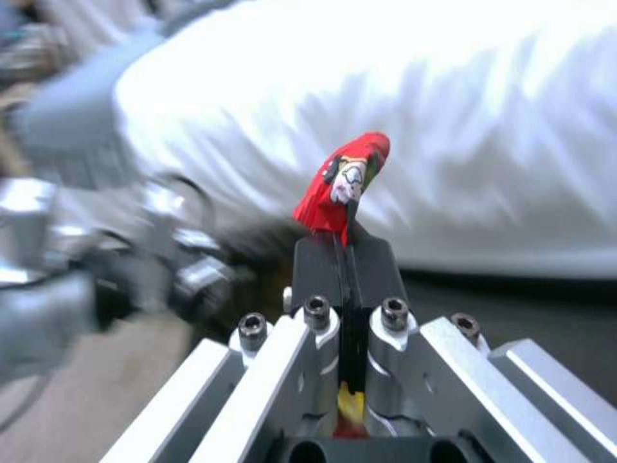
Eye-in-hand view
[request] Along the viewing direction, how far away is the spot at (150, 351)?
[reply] 93.9 cm
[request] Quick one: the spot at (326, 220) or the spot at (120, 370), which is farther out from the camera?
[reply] the spot at (120, 370)
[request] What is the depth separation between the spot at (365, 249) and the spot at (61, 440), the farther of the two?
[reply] 71.6 cm
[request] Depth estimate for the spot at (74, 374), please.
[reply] 97.0 cm
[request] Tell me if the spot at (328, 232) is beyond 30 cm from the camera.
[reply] no
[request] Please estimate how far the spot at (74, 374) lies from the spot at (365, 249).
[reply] 119.2 cm
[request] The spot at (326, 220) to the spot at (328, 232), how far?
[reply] 0.4 cm
